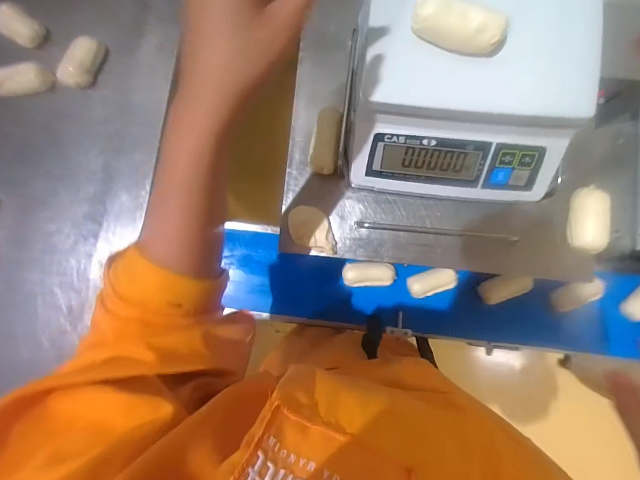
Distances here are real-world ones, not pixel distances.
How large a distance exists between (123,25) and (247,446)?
0.697m

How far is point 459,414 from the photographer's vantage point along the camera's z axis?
224mm

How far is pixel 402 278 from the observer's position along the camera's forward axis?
0.613 metres

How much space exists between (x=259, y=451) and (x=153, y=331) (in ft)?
0.412

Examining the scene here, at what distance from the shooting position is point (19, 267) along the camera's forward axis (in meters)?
0.629

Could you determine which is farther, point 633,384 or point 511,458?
point 633,384

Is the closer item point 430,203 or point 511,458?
point 511,458

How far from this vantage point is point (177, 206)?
226 mm

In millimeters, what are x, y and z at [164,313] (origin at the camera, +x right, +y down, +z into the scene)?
(-117, 55, 257)

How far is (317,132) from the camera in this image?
0.380m

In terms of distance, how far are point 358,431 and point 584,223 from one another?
405 mm

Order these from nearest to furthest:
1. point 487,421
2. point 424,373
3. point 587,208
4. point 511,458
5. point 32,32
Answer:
point 511,458
point 487,421
point 424,373
point 587,208
point 32,32

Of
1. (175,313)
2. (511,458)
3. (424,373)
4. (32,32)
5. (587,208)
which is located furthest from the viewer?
(32,32)

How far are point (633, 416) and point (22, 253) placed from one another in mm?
875

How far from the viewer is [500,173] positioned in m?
0.388

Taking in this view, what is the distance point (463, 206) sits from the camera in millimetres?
451

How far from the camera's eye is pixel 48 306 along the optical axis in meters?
0.600

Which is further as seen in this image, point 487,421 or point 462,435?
point 487,421

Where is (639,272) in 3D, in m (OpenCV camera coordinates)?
(0.612, 0.060, 0.617)

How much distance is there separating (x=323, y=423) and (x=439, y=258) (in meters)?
0.309

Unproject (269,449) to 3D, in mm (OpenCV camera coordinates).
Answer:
(-26, 110, 180)

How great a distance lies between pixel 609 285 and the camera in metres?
0.643

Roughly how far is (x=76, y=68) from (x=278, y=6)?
49.4cm
